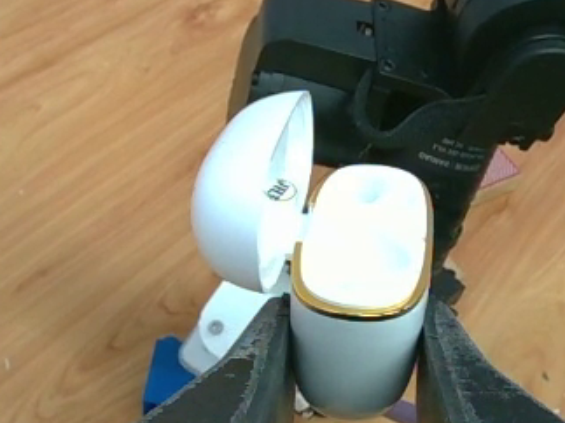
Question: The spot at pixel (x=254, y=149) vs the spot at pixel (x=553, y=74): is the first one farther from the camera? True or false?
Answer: false

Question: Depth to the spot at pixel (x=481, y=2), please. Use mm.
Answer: 263 mm

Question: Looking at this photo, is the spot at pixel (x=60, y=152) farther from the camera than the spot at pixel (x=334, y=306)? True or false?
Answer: true

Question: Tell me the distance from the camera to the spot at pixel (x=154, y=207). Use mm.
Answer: 530 mm

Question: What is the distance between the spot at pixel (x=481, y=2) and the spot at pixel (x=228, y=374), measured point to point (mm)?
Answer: 201 mm

